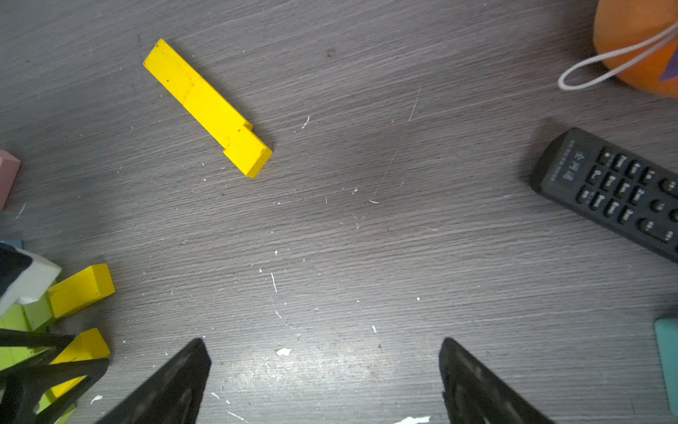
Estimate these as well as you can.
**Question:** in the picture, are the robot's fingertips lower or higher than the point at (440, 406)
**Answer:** higher

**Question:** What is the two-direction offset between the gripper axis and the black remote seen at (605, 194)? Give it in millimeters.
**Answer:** 174mm to the right; 31mm up

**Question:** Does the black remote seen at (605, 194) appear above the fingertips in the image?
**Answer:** yes

